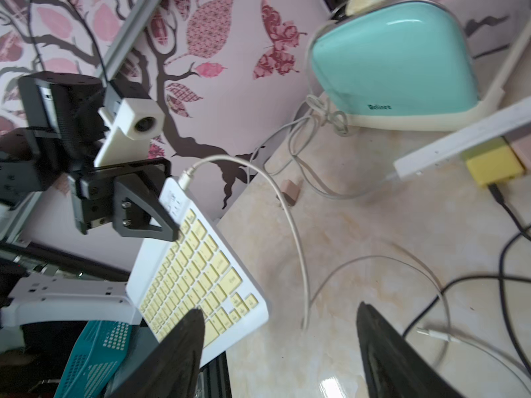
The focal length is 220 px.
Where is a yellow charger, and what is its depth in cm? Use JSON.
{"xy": [492, 162], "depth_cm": 26.1}
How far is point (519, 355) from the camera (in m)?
0.202
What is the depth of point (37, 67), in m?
0.481
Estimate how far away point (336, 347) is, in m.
0.310
